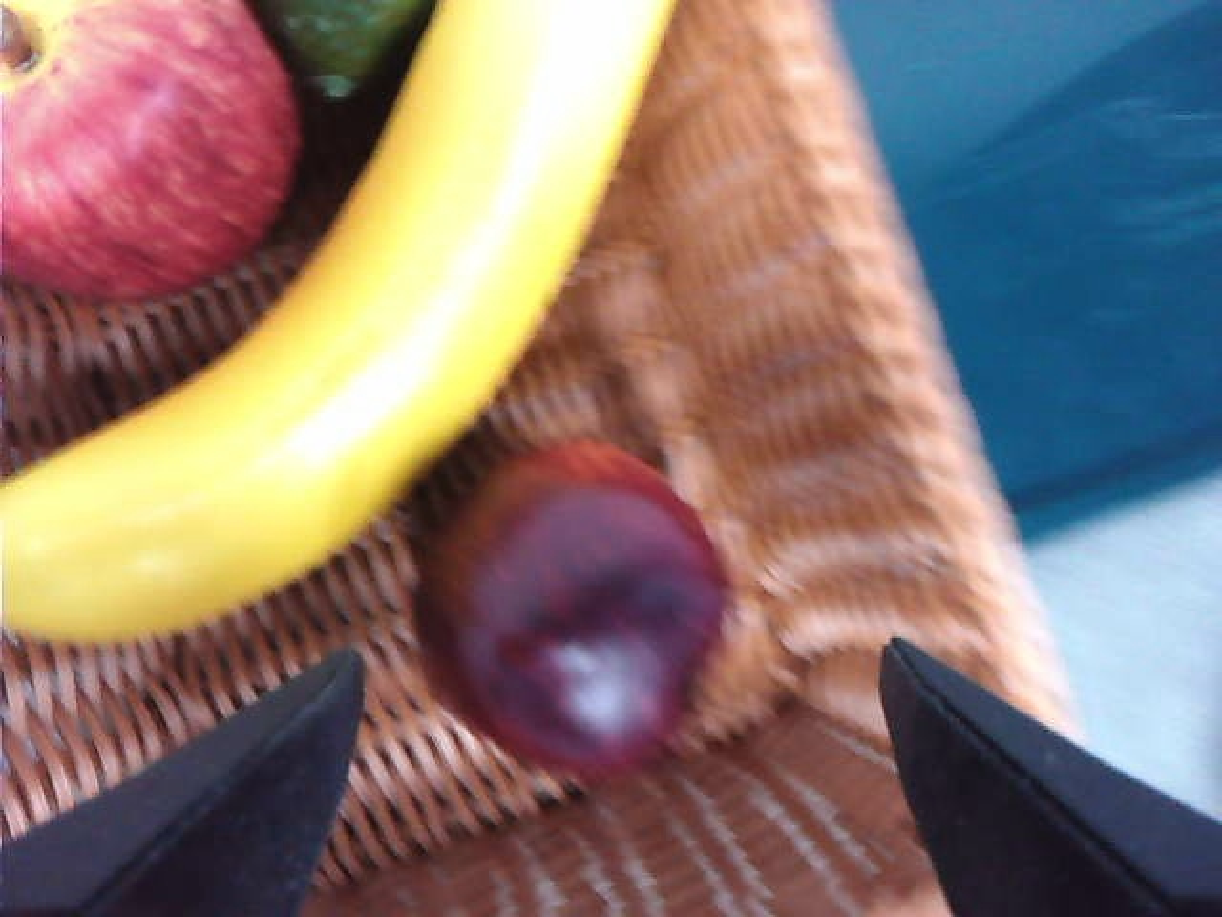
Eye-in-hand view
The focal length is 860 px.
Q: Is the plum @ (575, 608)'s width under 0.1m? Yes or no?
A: Yes.
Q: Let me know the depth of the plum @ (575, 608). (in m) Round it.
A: Its depth is about 0.15m.
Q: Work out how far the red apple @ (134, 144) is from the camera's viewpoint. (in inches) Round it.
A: It's 6in away.
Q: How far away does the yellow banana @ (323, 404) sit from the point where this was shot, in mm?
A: It's roughly 158mm from the lens.
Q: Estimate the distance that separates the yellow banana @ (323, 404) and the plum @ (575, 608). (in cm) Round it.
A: roughly 6cm
